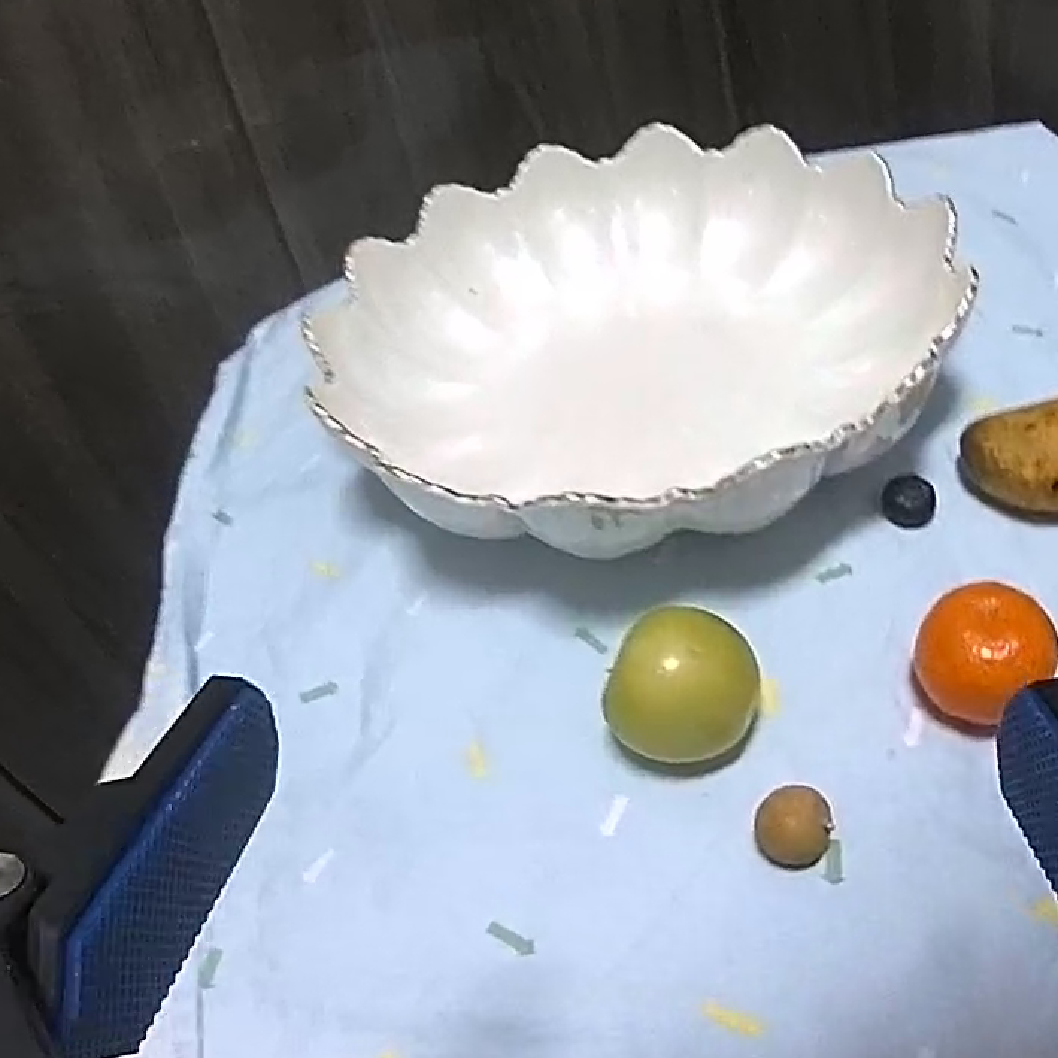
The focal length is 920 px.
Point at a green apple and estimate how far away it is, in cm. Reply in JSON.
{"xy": [681, 688], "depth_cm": 24.9}
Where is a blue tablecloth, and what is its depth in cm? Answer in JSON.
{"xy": [494, 979], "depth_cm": 22.1}
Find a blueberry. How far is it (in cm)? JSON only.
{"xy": [911, 499], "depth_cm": 32.9}
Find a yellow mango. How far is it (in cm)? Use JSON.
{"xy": [1057, 449], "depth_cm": 30.5}
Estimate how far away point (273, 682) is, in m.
0.32
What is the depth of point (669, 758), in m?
0.26
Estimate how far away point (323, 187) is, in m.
0.58
